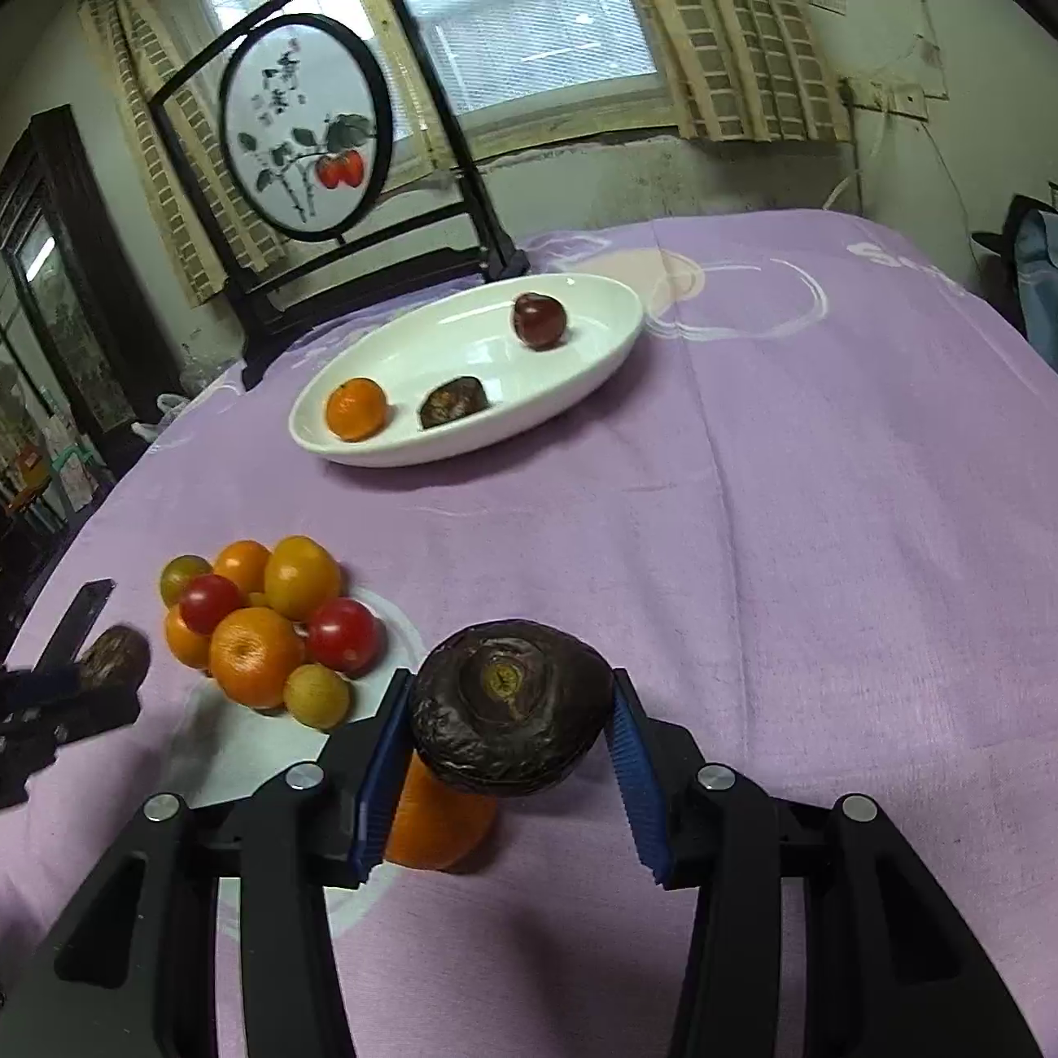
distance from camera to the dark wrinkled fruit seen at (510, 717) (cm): 10.0
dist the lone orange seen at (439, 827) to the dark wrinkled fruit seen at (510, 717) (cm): 4.4
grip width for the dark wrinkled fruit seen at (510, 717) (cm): 4.4
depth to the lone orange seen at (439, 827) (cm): 11.5
